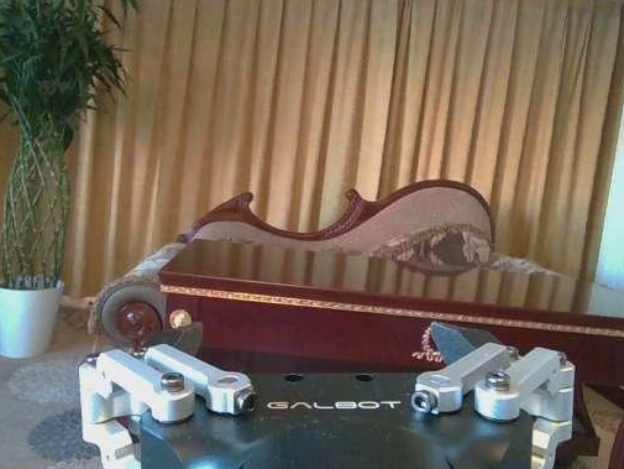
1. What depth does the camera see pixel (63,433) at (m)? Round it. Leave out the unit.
1.8
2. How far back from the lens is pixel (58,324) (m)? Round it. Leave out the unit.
2.8
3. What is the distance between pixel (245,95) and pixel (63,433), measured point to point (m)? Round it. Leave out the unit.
2.1
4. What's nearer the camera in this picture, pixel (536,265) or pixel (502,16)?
pixel (536,265)
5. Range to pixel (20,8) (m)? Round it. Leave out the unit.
2.1
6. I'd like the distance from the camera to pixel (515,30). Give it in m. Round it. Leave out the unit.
3.2
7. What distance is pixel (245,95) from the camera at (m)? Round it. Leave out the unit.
3.0
